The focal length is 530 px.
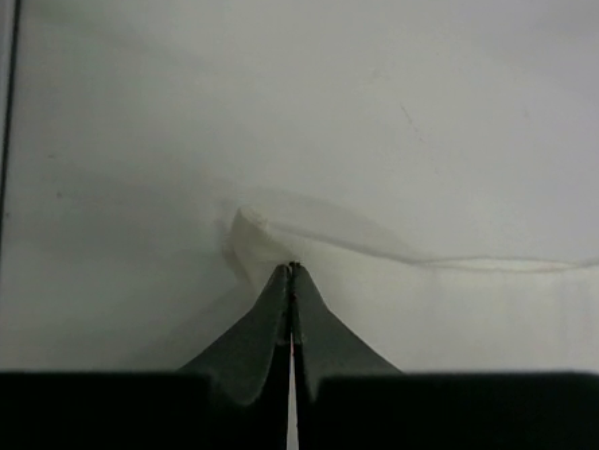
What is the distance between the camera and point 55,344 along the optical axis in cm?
11.7

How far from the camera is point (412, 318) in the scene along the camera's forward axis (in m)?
0.206

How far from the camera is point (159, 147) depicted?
14.2 cm

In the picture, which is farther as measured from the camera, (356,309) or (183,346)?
(356,309)

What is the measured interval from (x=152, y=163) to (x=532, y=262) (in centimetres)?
22.3

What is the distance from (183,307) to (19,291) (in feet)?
0.134

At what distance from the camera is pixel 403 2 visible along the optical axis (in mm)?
236

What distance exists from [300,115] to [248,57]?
2.7cm

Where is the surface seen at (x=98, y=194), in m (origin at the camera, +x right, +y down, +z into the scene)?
(-0.049, -0.007, 0.128)

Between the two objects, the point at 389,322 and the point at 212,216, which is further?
the point at 389,322

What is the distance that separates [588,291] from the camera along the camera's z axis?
33.4 centimetres

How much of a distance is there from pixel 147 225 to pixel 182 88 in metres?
0.042

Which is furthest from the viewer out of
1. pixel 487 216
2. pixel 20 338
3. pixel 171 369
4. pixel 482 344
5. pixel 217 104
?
pixel 487 216

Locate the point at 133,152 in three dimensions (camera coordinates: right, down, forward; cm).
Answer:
(-4.3, -1.9, 13.6)

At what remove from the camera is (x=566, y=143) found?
1.140 ft

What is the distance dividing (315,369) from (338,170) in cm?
11.5

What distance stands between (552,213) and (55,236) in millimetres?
284

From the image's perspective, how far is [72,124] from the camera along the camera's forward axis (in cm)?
12.6

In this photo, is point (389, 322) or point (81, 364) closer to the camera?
point (81, 364)

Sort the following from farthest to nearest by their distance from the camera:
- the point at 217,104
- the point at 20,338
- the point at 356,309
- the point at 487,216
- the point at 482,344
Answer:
the point at 487,216
the point at 482,344
the point at 356,309
the point at 217,104
the point at 20,338

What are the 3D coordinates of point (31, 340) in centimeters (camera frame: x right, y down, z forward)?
(-5.8, 2.5, 11.4)

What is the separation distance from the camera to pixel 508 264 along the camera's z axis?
0.873 feet

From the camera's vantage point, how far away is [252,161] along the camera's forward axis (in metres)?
0.163
